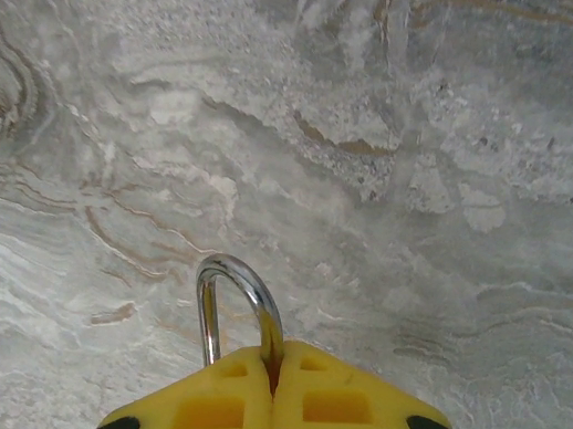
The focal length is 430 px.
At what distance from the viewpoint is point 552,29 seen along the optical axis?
136 millimetres

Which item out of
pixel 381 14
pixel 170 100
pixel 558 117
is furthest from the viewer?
pixel 170 100

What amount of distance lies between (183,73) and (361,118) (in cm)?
8.0

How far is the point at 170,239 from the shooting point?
0.175m

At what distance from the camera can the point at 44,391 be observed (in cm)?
19.1

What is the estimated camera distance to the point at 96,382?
0.182 m

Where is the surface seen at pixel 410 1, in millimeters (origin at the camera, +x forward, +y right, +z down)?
(151, 44, -75)

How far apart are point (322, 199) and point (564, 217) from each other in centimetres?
7.5

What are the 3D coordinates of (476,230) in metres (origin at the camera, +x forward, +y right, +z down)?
(0.139, 0.060, 0.005)

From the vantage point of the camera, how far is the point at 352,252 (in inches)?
5.94

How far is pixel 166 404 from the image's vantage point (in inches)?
2.66

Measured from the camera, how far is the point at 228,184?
16.9 cm

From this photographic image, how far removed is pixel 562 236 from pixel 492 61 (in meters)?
0.059

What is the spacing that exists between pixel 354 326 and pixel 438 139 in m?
0.069

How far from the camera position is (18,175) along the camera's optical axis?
0.208 meters

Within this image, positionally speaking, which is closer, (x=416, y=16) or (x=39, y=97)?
(x=416, y=16)

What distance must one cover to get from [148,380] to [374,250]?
0.344ft

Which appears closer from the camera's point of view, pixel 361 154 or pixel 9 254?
pixel 361 154

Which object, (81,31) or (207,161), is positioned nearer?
(207,161)

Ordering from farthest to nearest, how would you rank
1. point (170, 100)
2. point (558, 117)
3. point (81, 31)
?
point (81, 31), point (170, 100), point (558, 117)

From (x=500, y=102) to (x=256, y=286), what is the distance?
0.343 ft

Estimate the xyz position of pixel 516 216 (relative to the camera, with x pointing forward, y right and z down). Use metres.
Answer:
(0.135, 0.071, 0.000)

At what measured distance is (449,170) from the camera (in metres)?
0.143
